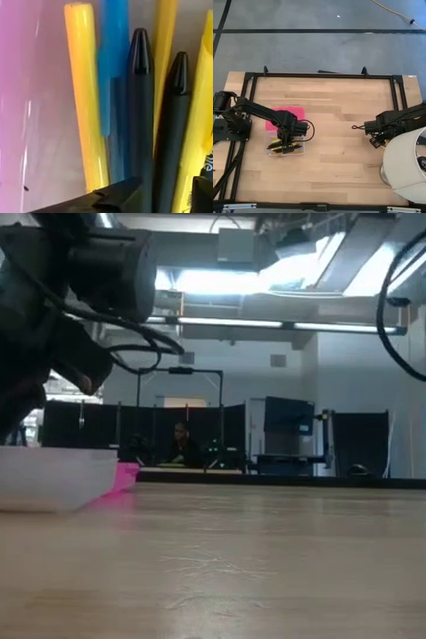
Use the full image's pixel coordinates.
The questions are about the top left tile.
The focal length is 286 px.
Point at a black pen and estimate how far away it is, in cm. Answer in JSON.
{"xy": [170, 155], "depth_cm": 12.6}
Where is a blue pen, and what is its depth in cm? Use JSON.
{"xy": [112, 50], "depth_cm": 10.4}
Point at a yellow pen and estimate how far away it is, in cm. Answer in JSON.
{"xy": [83, 93], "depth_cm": 10.8}
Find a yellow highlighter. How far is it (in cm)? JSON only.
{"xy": [211, 111], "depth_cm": 11.7}
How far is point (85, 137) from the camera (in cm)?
11.8
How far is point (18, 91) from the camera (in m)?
0.112
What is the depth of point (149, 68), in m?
0.105
